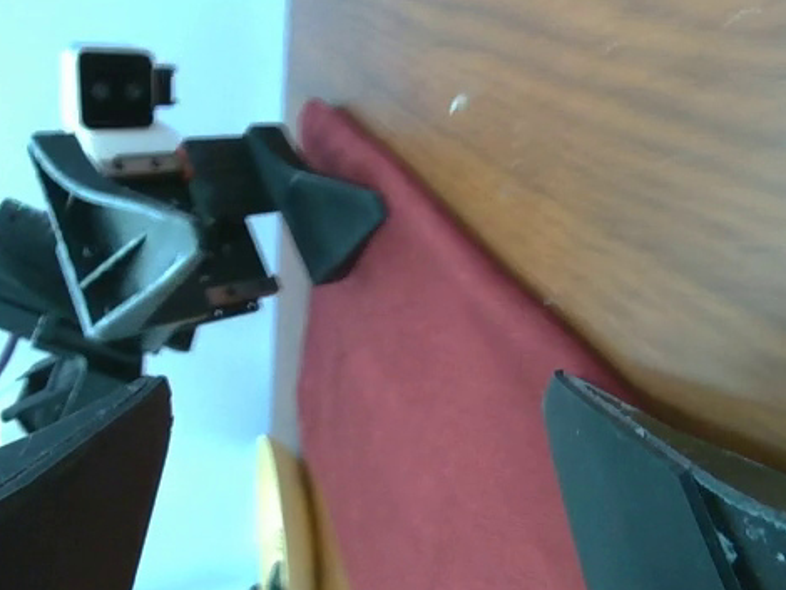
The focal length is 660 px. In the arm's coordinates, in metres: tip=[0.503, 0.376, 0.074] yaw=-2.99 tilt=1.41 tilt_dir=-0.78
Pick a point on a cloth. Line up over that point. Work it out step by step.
Cloth: pixel (428, 356)
Where the gripper would land: (565, 382)
Offset right in the picture: about -0.090 m
Offset up in the picture: about 0.003 m
Picture right, in the arm's axes = (cos(yaw), sin(yaw)) = (cos(-2.99), sin(-2.99)) = (-0.989, -0.151)
Picture up, in the arm's axes = (-sin(yaw), cos(yaw)) = (0.151, -0.989)
Move = offset right * picture right + offset up * picture up = -0.090 * (-0.989, -0.151) + 0.003 * (0.151, -0.989) = (0.089, 0.011) m
Target = tip + move = (0.503, 0.376) + (0.089, 0.011) = (0.592, 0.387) m
Length of the move = sqrt(0.089^2 + 0.011^2) = 0.090 m
Lined up before moving (within 0.02 m)? 0.090 >= 0.02, so no
